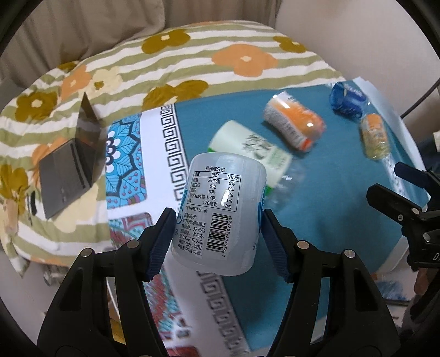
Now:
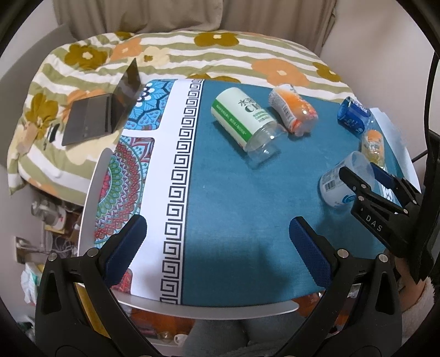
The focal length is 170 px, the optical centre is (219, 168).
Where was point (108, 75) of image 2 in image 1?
[64, 119]
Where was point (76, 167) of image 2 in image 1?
[70, 235]
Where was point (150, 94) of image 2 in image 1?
[117, 148]
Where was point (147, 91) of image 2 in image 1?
[112, 144]
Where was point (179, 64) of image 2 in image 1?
[134, 82]
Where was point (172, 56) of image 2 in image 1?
[124, 74]
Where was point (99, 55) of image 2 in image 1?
[49, 97]
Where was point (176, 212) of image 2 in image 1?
[214, 287]
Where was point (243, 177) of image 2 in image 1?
hidden
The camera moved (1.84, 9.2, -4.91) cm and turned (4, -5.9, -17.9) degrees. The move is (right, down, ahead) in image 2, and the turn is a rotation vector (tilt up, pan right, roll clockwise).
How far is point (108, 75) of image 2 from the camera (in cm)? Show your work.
In image 1: (64, 119)
Lens distortion: too large to triangulate
Depth by eye ≈ 62.3 cm
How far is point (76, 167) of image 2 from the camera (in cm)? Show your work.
In image 1: (70, 235)
Lens distortion: too large to triangulate
Depth by eye ≈ 43.3 cm
